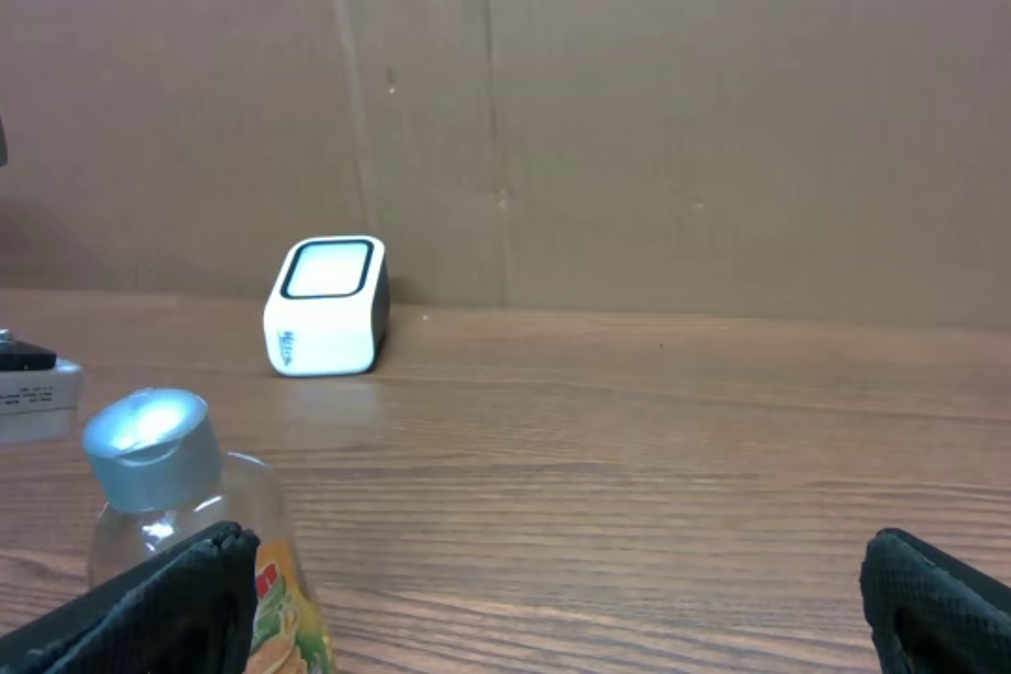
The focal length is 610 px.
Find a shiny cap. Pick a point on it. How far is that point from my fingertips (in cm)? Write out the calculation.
Where the fingertips would meet: at (572, 557), depth ≈ 9.5 cm
Shiny cap: at (152, 450), depth ≈ 17.4 cm
Forward = object depth − fingertip depth = 17.4 − 9.5 = 7.9 cm
Right of the fingertips ≈ -12.1 cm
Down from the fingertips ≈ -0.1 cm
Total distance = √(forward² + right² + down²) = √(7.9² + (-12.1)² + (-0.1)²) = 14.5 cm
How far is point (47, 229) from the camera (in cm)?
71.1
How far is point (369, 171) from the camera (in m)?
0.617
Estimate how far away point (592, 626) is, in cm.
29.6
